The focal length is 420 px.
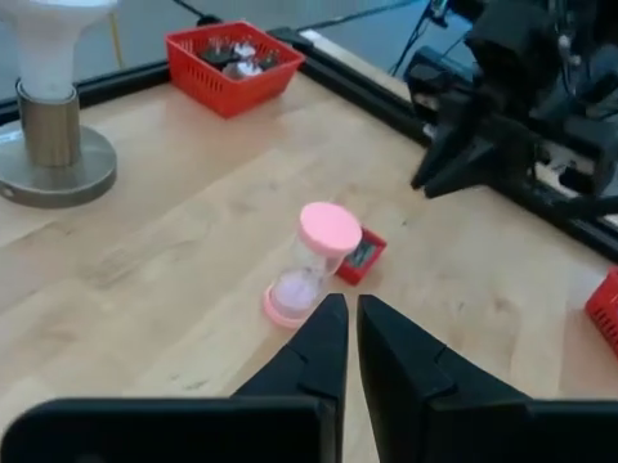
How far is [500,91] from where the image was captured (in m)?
0.314

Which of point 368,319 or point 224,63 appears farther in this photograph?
point 224,63

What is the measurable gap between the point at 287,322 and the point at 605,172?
0.811 feet

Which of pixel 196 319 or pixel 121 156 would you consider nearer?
pixel 196 319

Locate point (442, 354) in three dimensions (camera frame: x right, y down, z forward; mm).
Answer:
(23, 21, 72)

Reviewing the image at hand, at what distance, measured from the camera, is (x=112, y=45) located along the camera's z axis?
2251 mm

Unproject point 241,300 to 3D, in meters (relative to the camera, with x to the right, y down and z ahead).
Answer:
(-0.054, 0.055, 0.332)

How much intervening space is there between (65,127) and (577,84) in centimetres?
39.2

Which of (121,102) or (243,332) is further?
(121,102)

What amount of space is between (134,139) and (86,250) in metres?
0.151

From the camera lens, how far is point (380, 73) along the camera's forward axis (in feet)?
2.471

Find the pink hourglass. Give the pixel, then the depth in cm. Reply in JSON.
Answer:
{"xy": [310, 264], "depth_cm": 28.4}

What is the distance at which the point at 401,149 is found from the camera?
1.928 ft

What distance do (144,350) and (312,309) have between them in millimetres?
128

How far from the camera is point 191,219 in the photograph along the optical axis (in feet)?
1.227

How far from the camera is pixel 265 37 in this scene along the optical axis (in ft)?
1.851

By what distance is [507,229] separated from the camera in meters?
0.533

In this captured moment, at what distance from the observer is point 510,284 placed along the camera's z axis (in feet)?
1.496
